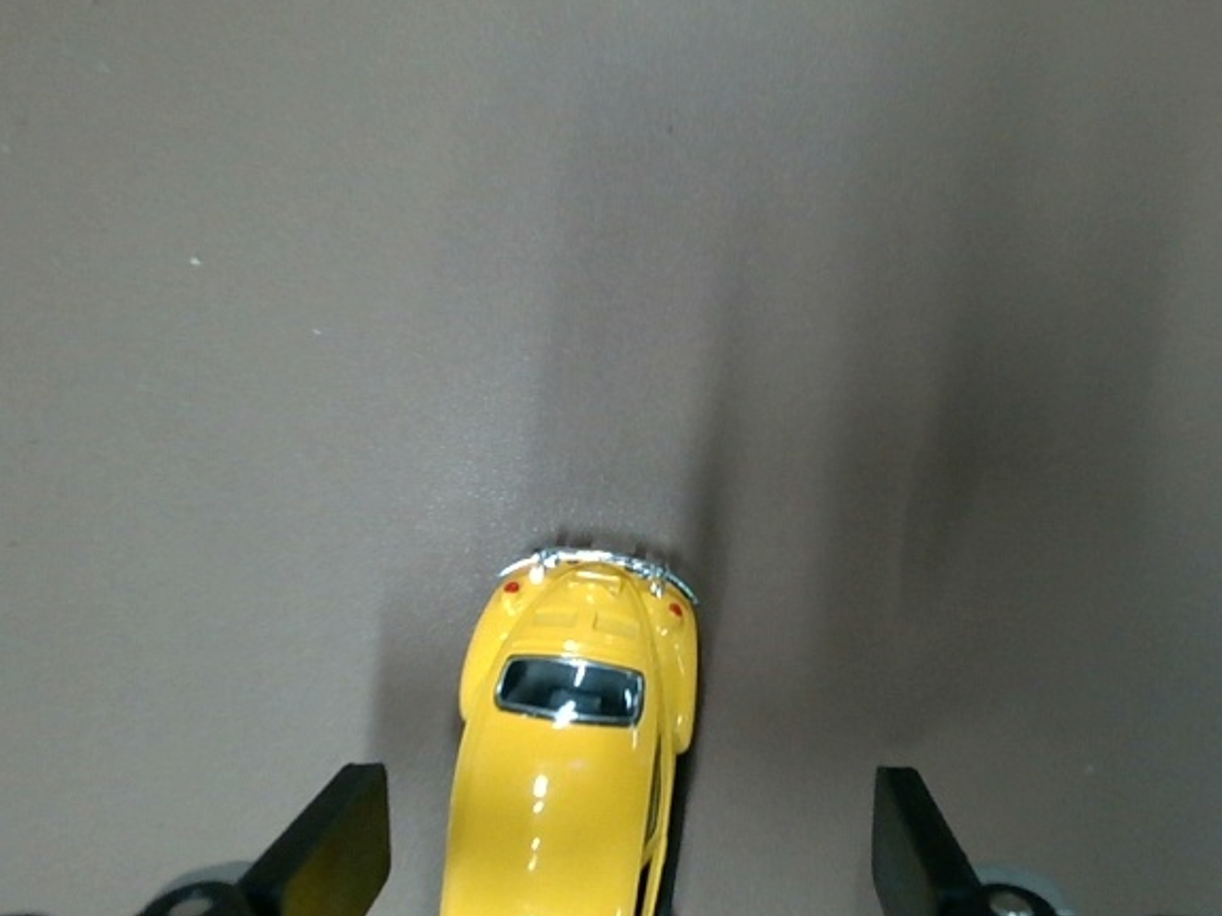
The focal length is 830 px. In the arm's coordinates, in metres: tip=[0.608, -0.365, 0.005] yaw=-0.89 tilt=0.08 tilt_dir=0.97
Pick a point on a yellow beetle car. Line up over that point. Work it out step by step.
Yellow beetle car: at (579, 689)
Spot straight below the gripper: (634, 786)
Gap right in the image ~ -0.008 m
Gap up in the image ~ 0.025 m
Image right, in the arm's axes = (cos(yaw), sin(yaw)) = (cos(-0.89), sin(-0.89)) = (0.629, -0.777)
Image up, in the arm's axes = (-sin(yaw), cos(yaw)) = (0.777, 0.629)
Move = gap right * image right + gap up * image up = -0.008 * (0.629, -0.777) + 0.025 * (0.777, 0.629) = (0.014, 0.022) m
Target = tip + move = (0.608, -0.365) + (0.014, 0.022) = (0.622, -0.343) m
Distance to move = sqrt(0.014**2 + 0.022**2) = 0.026 m
Lined up before moving (within 0.02 m)? 0.026 >= 0.02, so no
